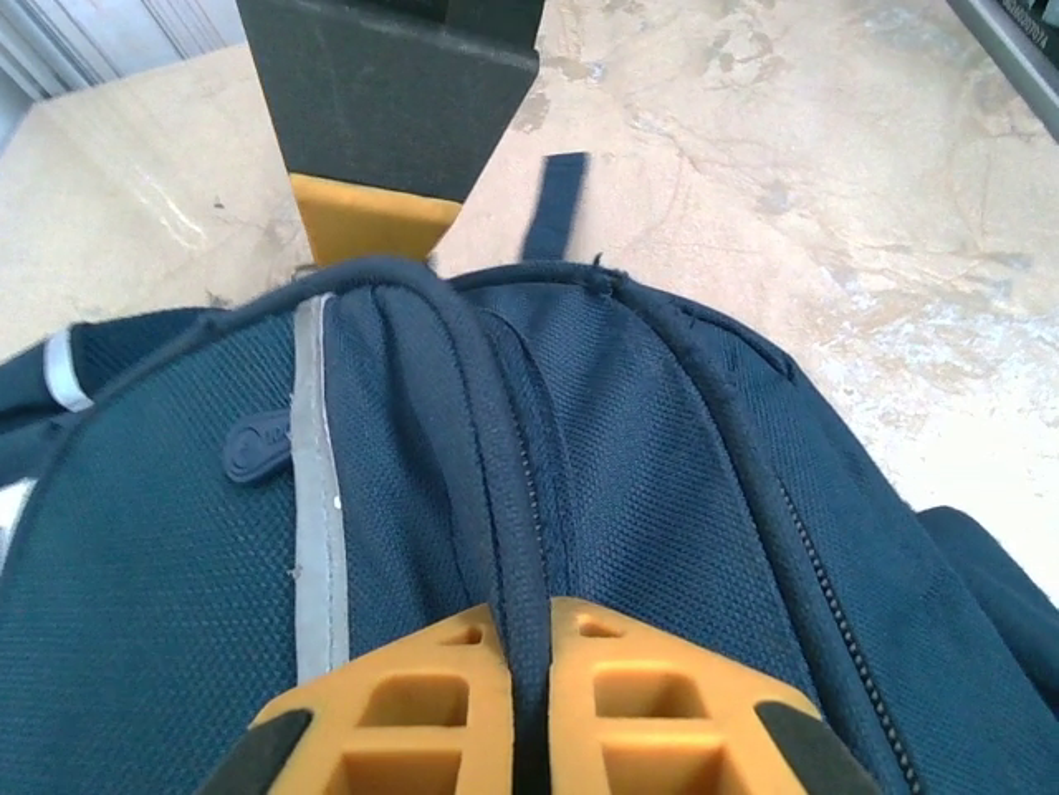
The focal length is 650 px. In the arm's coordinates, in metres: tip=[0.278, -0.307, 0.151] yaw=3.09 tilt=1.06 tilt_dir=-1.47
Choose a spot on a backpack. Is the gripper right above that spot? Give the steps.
Backpack: at (270, 487)
Spot straight below the gripper: (537, 638)
Offset right in the image ≈ -0.046 m
Offset up in the image ≈ 0.027 m
Image right, in the arm's axes = (cos(yaw), sin(yaw)) = (cos(3.09), sin(3.09)) = (-0.999, 0.052)
Image up, in the arm's axes = (-sin(yaw), cos(yaw)) = (-0.052, -0.999)
Move = offset right × image right + offset up × image up = -0.046 × (-0.999, 0.052) + 0.027 × (-0.052, -0.999) = (0.045, -0.029) m
Goal = tip + move = (0.278, -0.307) + (0.045, -0.029) = (0.323, -0.336) m
Distance to move = √(0.045² + (-0.029)²) = 0.054 m
Lined up (within 0.02 m)? 0.054 ≥ 0.02, so no
